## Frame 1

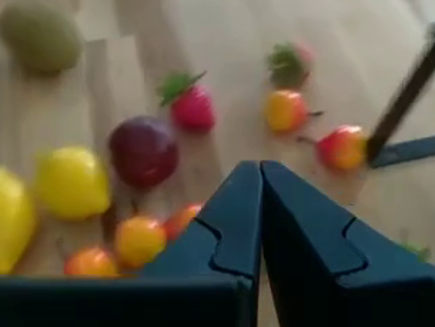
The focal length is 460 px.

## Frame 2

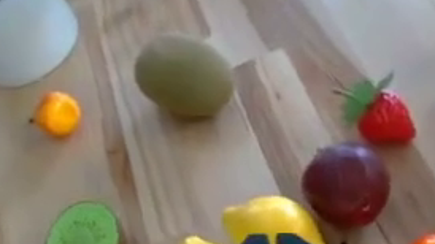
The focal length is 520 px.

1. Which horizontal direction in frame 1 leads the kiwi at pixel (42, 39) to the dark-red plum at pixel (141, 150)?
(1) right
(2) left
1
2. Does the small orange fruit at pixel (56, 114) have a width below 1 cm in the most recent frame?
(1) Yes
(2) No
2
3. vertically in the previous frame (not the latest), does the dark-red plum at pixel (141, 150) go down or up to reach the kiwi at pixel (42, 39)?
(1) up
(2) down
1
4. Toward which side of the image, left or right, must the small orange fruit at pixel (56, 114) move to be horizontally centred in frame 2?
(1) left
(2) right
2
